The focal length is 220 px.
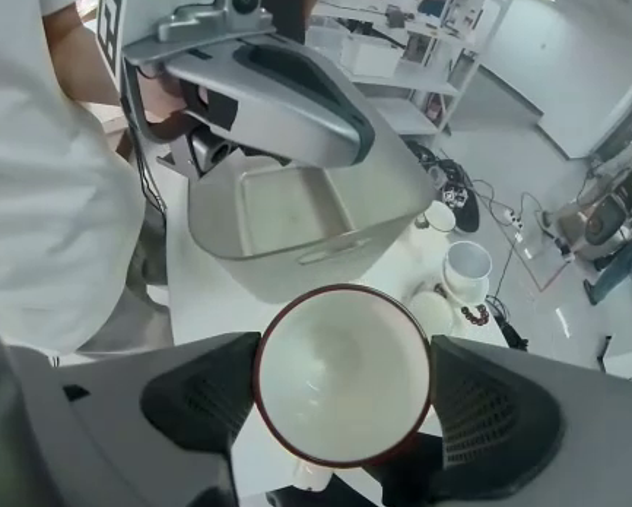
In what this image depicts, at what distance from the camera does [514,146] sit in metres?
2.170

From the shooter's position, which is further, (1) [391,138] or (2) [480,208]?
(2) [480,208]

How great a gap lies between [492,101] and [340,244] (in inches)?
195.73

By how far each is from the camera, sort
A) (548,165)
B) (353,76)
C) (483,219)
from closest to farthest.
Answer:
(353,76)
(483,219)
(548,165)

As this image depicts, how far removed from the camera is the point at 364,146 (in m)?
0.093

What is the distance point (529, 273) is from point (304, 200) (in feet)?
6.538

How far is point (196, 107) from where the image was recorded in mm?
97

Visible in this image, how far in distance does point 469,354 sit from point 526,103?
5912 millimetres

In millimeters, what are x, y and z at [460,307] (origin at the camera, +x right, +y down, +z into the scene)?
(251, 101, 335)

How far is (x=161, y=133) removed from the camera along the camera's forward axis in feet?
0.376

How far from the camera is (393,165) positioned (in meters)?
0.294

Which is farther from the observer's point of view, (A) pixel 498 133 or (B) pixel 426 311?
(A) pixel 498 133

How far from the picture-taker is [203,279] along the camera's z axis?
0.414 metres

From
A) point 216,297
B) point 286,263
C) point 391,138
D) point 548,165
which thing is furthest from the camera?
point 548,165

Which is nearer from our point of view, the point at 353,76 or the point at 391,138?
the point at 391,138

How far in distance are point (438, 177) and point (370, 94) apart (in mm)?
1229

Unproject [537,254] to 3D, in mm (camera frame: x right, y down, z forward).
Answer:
(1990, 64, 1411)

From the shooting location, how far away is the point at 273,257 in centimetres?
18.6

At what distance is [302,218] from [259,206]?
3.96 inches

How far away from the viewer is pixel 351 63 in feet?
3.559

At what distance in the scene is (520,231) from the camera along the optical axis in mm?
1492

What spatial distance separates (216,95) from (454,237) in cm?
168.8

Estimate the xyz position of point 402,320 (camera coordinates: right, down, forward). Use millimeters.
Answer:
(37, 30, 90)
